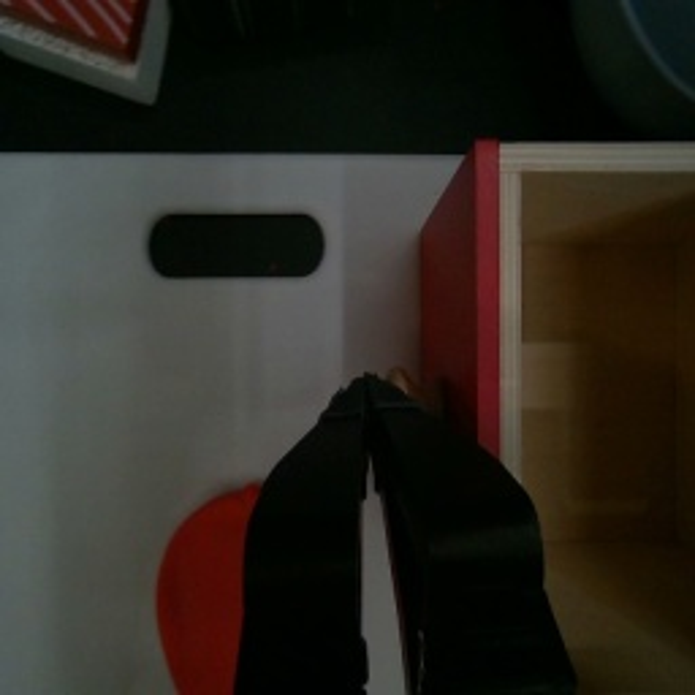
How far apart are the surface at (185, 101) and the surface at (199, 479) in real space, point to point?

~5.1 inches

distance camera the surface at (185, 101)

The depth is 7.6 inches.

What is the distance between the camera and the surface at (52, 492)?

The depth is 7.4 inches.

Can you measure the surface at (240, 370) to the surface at (156, 574)?

Approximately 3.2 inches.

Estimate depth: the surface at (240, 370).

Around 7.6 inches.

